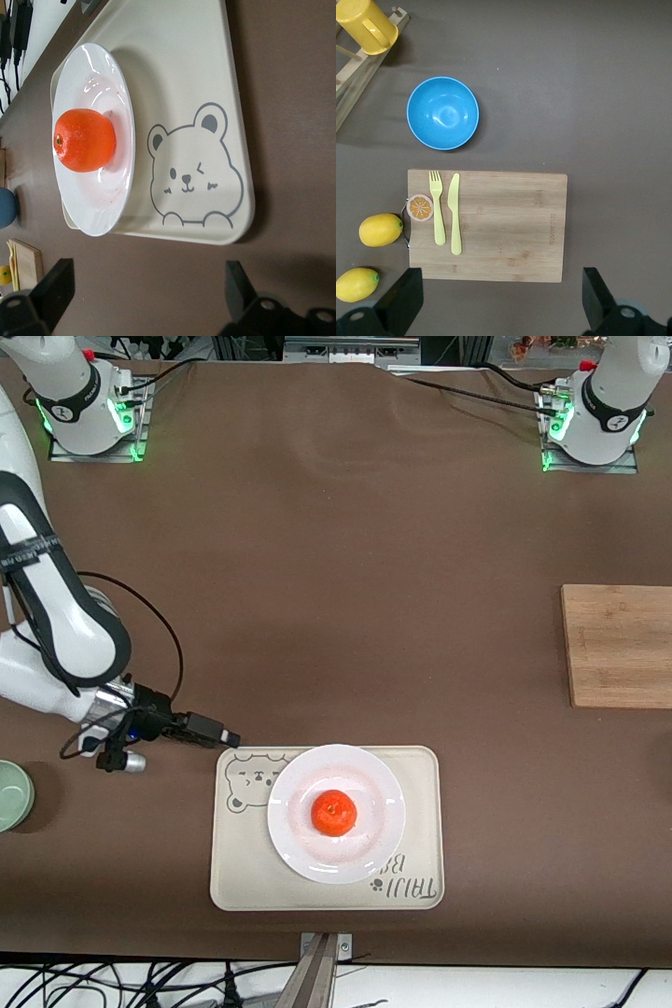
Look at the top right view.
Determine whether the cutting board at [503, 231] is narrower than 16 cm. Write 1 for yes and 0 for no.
0
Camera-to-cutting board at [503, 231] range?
57.2 cm
